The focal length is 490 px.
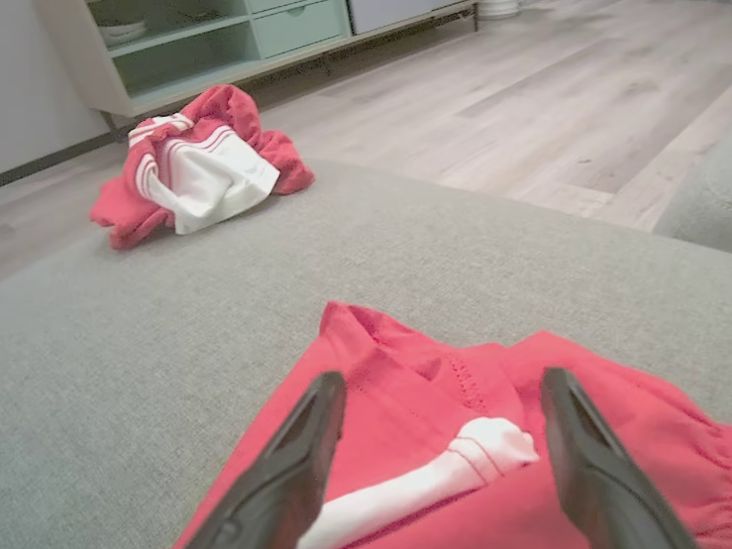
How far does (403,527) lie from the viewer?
122mm

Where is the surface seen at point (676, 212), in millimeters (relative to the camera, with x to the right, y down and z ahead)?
(310, -65, 464)

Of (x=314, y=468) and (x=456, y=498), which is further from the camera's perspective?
(x=456, y=498)

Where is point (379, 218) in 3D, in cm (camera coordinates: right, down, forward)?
(1.2, -4.3, 39.5)

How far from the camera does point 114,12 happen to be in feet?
6.125

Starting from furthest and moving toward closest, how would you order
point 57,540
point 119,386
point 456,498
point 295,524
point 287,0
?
point 287,0 > point 119,386 > point 57,540 > point 456,498 > point 295,524

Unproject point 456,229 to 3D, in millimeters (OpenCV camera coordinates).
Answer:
(66, -33, 360)

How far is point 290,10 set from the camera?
208.0 centimetres

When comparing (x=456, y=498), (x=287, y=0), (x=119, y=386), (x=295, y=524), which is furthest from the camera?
(x=287, y=0)

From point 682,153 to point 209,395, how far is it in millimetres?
1388

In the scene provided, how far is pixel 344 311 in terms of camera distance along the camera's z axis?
228 mm

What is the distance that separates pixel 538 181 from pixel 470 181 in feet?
0.578

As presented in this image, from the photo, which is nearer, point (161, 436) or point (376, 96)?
point (161, 436)

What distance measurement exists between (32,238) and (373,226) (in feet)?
4.765

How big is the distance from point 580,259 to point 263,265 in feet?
0.706

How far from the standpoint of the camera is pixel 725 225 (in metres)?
0.406

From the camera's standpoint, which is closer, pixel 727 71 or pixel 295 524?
pixel 295 524

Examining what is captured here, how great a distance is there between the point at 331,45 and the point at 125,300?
2.111 meters

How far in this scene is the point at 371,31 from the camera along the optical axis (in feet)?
7.695

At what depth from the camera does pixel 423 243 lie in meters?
0.345

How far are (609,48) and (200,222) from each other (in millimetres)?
2348

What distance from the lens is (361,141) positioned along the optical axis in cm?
169.9

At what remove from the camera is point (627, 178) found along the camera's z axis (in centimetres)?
117.0
